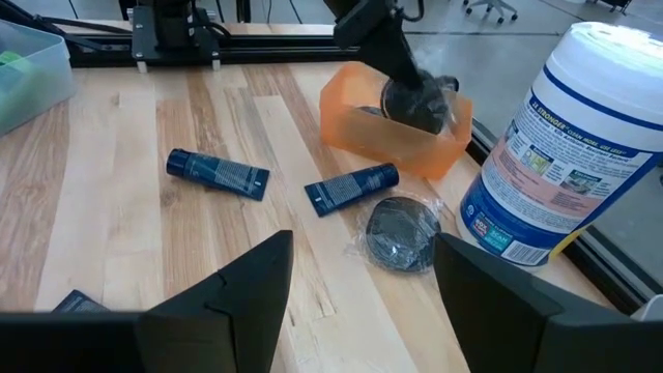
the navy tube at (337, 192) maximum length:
4.0 inches
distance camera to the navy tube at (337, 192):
14.6 inches
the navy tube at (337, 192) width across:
1.3 inches
